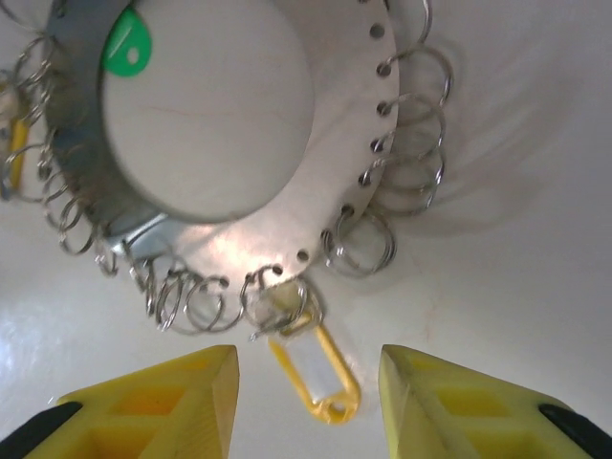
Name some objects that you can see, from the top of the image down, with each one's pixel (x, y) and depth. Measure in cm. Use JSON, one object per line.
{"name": "silver key ring", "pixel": [428, 13], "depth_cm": 11.5}
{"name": "metal ring plate", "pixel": [344, 42], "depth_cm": 12.2}
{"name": "green plastic tag", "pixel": [127, 52], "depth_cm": 13.9}
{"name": "silver key ring", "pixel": [383, 70], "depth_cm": 11.9}
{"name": "silver key ring", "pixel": [36, 77], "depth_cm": 15.0}
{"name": "silver key ring", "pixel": [36, 110], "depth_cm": 15.2}
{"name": "silver key ring", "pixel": [382, 144], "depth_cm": 12.3}
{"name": "silver key ring", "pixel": [44, 164], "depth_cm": 15.6}
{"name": "silver key ring", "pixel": [429, 189], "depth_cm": 12.3}
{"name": "silver key ring", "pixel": [48, 196], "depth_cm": 15.9}
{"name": "silver key ring", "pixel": [64, 226], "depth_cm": 15.9}
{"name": "silver key ring", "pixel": [334, 247], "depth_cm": 13.3}
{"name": "silver key ring", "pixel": [106, 259], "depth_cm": 15.8}
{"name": "silver key ring", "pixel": [313, 307], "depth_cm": 13.9}
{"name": "silver key ring", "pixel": [164, 320], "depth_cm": 15.7}
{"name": "silver key ring", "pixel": [287, 321], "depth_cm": 14.1}
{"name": "silver key ring", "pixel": [202, 324], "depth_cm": 15.3}
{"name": "yellow key tag", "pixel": [340, 407], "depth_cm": 14.4}

